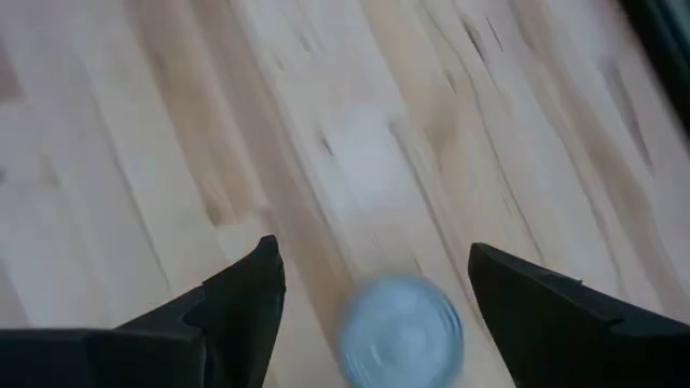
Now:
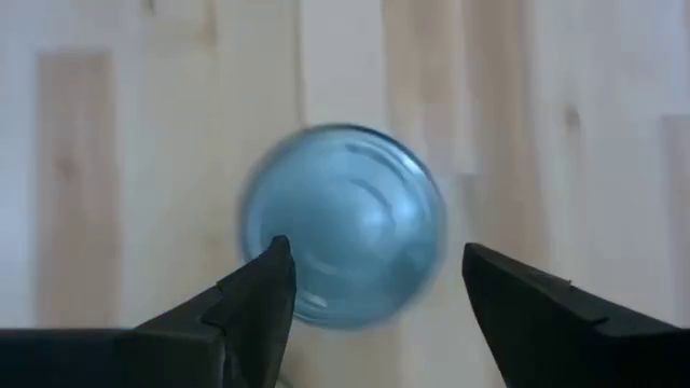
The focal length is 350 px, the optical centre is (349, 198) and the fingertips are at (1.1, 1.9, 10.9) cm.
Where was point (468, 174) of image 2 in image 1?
[266, 209]
